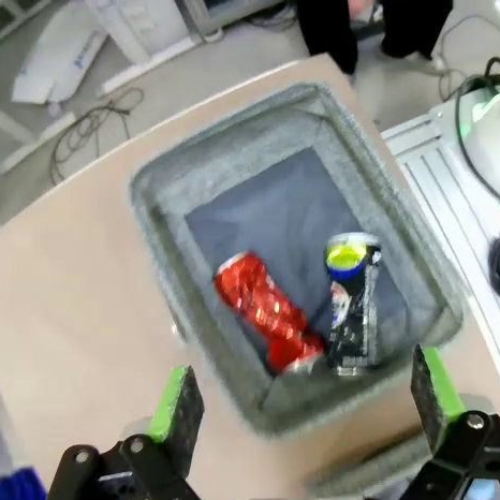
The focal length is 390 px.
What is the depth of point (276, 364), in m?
0.361
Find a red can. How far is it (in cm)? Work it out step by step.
Location: (247, 289)
Opposite edges: (229, 259), (306, 366)
Size in pixels = sqrt((306 - 229)^2 + (366 - 259)^2) = 132 px
True size ≈ 12.1 cm
Depth = focal length * true size / size in pixels = 390 * 12.1 / 132 = 35.8 cm
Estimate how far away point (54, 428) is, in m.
0.402
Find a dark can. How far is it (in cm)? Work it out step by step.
Location: (354, 252)
Opposite edges: (353, 233), (353, 375)
Size in pixels = 375 - 233 = 142 px
True size ≈ 12.9 cm
Depth = focal length * true size / size in pixels = 390 * 12.9 / 142 = 35.4 cm
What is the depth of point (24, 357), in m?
0.415
